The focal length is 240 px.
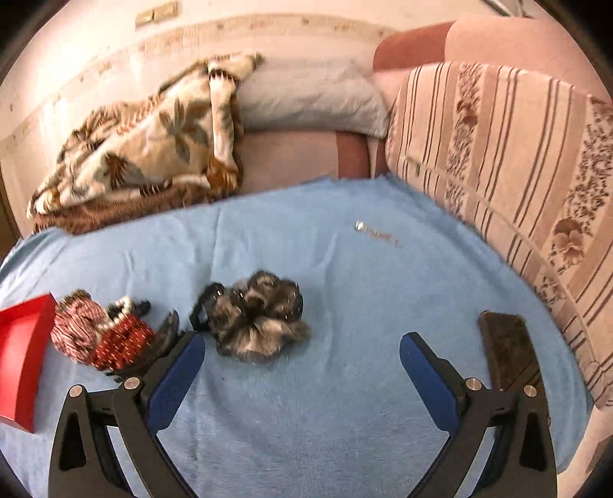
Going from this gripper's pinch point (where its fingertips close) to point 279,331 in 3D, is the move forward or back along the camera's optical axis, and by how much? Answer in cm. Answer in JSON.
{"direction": "forward", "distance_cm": 7.1}

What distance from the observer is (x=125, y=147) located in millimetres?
362

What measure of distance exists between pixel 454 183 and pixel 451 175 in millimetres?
16

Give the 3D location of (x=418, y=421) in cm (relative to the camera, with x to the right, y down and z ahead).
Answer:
(9.6, 13.0, 14.5)

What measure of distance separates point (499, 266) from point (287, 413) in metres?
0.37

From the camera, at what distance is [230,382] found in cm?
18.4

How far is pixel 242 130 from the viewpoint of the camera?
0.43 metres

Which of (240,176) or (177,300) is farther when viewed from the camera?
(240,176)

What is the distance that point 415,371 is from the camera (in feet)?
0.29

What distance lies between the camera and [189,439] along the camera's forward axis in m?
0.14

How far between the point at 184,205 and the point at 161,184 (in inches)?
3.07

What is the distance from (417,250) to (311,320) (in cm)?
20.6

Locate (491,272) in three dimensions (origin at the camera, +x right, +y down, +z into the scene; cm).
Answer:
(29.1, 1.2, 27.7)

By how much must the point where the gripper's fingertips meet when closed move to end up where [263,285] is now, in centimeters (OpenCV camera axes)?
(-3.8, -1.7, 8.9)

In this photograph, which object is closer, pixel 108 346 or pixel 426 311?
pixel 108 346

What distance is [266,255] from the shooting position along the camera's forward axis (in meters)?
0.33

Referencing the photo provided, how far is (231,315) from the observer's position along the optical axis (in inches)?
7.89

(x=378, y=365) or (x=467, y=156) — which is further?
(x=467, y=156)

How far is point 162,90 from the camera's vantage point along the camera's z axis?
18.16 inches

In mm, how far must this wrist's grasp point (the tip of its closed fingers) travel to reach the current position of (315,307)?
126

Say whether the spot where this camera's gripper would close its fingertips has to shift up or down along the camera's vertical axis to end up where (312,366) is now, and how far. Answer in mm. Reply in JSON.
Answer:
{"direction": "down", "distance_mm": 55}

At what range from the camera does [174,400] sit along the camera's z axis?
0.226 feet

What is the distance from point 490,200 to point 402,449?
0.37 m

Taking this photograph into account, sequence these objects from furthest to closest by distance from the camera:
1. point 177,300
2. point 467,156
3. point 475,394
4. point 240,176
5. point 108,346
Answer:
point 240,176
point 467,156
point 177,300
point 108,346
point 475,394

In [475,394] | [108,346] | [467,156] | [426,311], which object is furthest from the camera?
[467,156]

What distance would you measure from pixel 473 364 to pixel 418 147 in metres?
0.44

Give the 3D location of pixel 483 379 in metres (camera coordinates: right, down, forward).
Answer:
(0.180, 0.114, 0.162)
